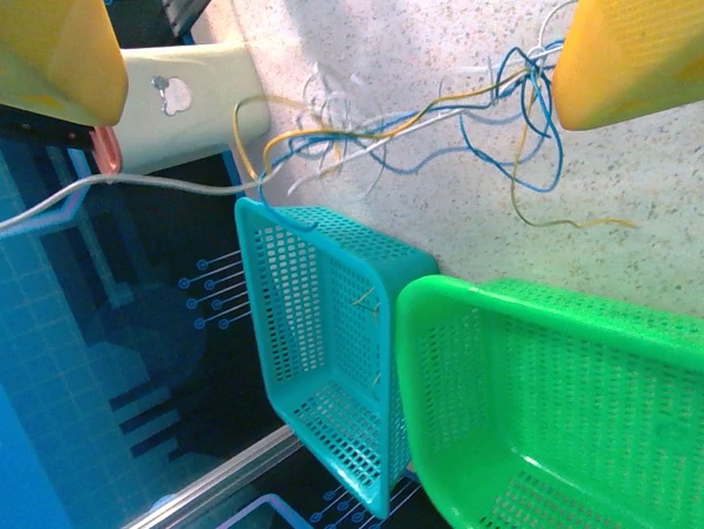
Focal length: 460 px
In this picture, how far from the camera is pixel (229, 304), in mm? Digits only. 801
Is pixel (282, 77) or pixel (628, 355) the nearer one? pixel (628, 355)
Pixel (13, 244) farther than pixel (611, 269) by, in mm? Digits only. 288
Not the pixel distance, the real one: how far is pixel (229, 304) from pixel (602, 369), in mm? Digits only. 609
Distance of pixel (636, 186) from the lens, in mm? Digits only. 295
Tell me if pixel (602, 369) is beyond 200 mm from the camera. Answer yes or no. Yes.
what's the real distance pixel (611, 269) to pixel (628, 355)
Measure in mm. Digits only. 65
